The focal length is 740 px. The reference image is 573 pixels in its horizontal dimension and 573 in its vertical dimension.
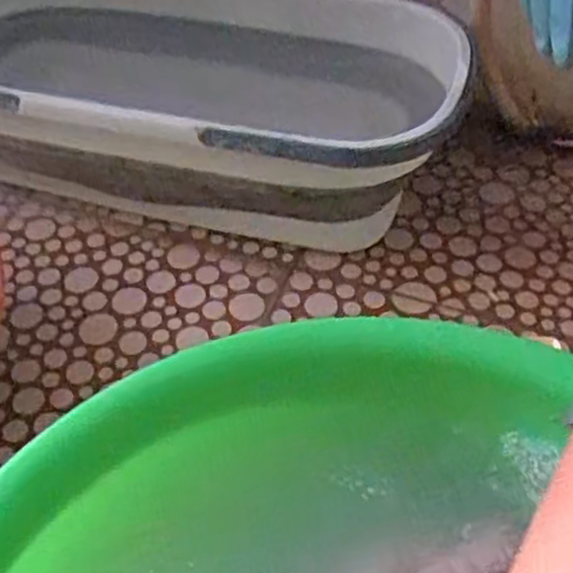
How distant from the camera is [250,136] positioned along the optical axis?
23.14 inches

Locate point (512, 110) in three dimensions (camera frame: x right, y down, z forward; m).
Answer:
(0.247, -0.192, 0.832)

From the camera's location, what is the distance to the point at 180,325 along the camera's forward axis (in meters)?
0.676

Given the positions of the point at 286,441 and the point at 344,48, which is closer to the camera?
the point at 286,441

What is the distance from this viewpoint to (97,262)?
729 mm

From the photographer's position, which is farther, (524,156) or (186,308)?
(524,156)

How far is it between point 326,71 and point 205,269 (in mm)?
249

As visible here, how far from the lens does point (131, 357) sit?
2.150 ft

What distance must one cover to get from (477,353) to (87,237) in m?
0.447

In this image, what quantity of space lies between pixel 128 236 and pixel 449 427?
0.417 meters

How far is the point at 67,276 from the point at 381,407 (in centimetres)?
38.7

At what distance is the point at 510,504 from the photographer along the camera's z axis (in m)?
0.431

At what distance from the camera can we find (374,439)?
0.450m

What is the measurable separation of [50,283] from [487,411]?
1.462ft

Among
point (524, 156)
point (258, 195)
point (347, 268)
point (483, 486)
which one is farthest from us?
point (524, 156)

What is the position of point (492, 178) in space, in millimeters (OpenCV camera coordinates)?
(222, -117, 816)

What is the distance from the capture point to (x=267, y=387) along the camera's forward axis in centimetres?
44.2

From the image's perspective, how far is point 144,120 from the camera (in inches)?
23.87

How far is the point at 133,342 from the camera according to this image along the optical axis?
661mm

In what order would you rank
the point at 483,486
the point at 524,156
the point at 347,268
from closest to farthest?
1. the point at 483,486
2. the point at 347,268
3. the point at 524,156

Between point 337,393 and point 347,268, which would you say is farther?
point 347,268

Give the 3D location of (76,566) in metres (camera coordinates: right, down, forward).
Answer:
(-0.112, 0.150, 0.386)
